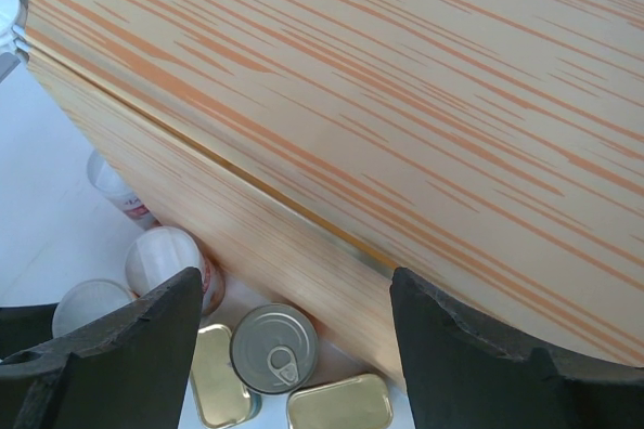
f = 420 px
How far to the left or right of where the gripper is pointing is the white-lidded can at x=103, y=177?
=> 18.2 centimeters to the left
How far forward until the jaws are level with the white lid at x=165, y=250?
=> 13.6 centimeters
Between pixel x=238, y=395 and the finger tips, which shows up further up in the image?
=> The finger tips
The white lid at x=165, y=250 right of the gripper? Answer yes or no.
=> No
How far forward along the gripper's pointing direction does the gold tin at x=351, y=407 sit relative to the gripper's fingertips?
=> 3.3 centimeters
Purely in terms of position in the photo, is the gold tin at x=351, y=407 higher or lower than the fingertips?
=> Lower
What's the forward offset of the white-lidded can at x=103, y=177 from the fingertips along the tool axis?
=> 20.6 centimeters
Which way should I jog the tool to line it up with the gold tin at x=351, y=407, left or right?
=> Right
